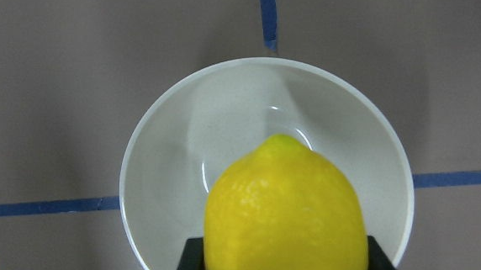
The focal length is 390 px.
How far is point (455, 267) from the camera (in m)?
0.27
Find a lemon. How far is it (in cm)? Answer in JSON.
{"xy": [287, 251], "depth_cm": 13.0}
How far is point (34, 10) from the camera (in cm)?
26.8
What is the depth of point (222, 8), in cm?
25.5
